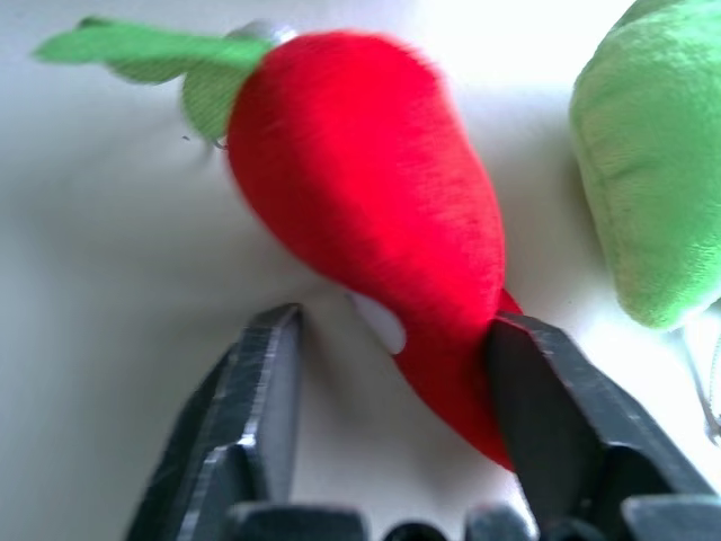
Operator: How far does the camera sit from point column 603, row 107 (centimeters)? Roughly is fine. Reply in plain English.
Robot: I'd estimate 11 centimeters.
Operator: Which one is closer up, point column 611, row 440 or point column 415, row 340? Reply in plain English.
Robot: The closer one is point column 611, row 440.
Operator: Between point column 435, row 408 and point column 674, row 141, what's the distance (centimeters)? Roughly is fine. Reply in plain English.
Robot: Around 8 centimeters, point to point.
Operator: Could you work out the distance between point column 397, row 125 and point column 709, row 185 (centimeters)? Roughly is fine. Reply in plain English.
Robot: About 7 centimeters, straight-line.
